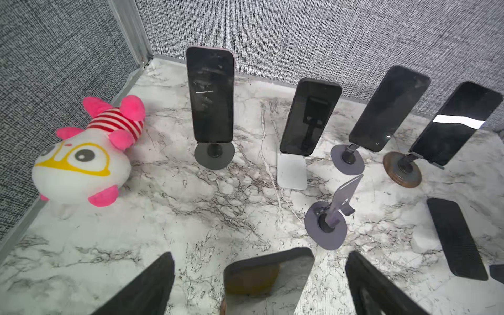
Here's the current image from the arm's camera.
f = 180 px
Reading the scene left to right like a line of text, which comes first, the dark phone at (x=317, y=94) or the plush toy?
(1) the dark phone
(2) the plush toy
2
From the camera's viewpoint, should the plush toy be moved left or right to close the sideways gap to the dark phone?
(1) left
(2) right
2
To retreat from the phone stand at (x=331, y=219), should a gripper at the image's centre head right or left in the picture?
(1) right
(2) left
2
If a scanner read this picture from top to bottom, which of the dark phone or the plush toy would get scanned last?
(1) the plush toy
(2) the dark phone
1
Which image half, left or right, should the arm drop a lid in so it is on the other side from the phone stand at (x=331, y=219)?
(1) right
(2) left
2
